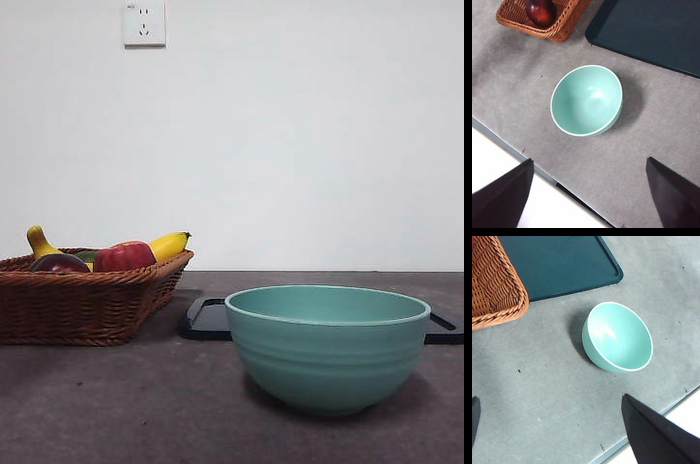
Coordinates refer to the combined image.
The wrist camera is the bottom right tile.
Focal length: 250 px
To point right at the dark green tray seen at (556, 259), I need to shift 0.7 cm to the right and 4.9 cm up.
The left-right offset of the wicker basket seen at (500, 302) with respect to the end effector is 7.5 cm to the left.
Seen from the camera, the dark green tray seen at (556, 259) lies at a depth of 48.8 cm.
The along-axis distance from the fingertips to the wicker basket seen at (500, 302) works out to 25.8 cm.
